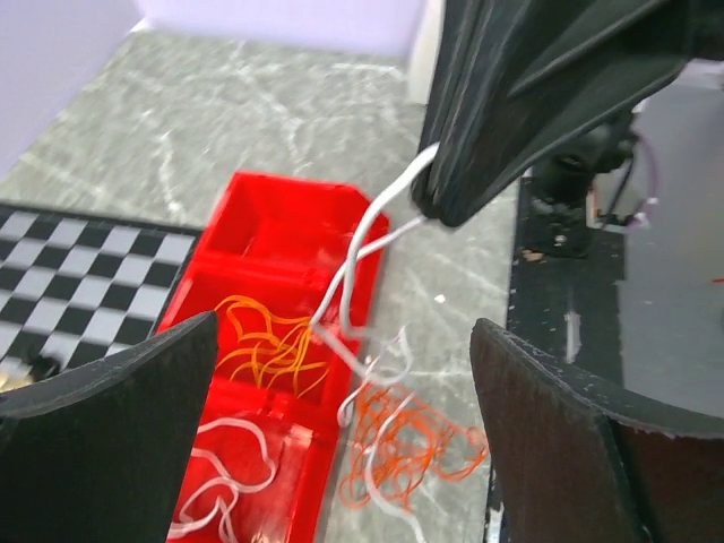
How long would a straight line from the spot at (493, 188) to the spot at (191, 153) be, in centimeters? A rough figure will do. Best guess: 60 centimeters.
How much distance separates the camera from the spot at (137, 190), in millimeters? I'd estimate 595 millimeters.
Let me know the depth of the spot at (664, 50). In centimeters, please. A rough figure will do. Around 12 centimeters.
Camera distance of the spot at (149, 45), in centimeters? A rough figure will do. Roughly 77 centimeters.
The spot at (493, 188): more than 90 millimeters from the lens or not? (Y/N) Y
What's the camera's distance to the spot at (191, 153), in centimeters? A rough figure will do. Depth: 63 centimeters.
